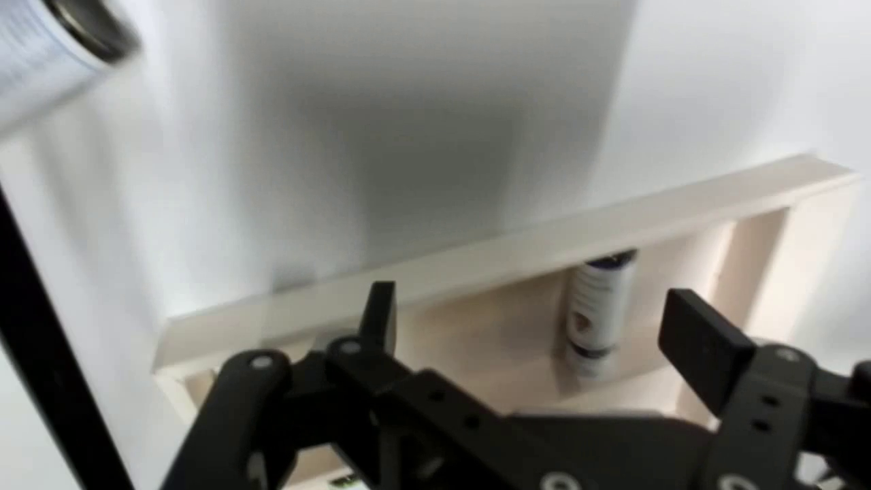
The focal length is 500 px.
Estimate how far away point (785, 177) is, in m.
0.214
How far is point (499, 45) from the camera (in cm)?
15.9
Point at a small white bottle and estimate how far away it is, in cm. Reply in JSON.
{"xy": [600, 283], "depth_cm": 20.4}
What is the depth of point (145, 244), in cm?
16.2
